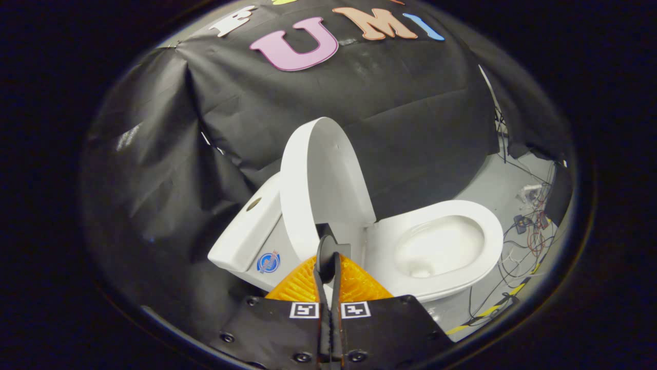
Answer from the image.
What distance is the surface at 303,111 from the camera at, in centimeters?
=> 48.5 cm
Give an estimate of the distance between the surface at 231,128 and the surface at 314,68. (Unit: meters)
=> 0.375 m
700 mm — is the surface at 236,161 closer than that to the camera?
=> yes
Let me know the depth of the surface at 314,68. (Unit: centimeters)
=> 40.3 cm
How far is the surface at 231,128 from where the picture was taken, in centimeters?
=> 48.9 cm
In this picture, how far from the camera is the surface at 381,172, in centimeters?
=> 58.6 cm
